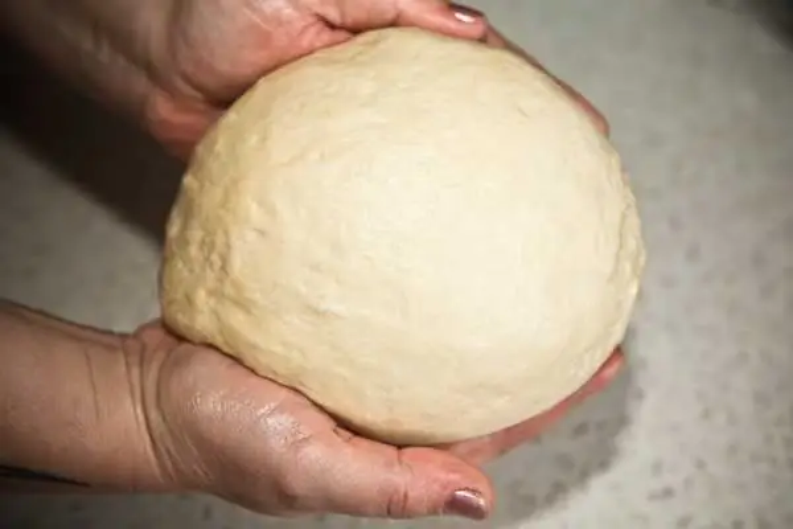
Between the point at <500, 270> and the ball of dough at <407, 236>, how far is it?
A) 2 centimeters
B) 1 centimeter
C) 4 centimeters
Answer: C) 4 centimeters
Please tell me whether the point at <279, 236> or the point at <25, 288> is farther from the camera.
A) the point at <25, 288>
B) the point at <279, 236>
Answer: A) the point at <25, 288>
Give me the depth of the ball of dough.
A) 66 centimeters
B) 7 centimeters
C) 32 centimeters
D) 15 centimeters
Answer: A) 66 centimeters
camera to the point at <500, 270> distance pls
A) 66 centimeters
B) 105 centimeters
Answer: A) 66 centimeters
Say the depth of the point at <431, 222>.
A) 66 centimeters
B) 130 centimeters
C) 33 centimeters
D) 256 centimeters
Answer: A) 66 centimeters
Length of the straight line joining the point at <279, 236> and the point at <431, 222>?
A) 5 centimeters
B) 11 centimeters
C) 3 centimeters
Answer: A) 5 centimeters
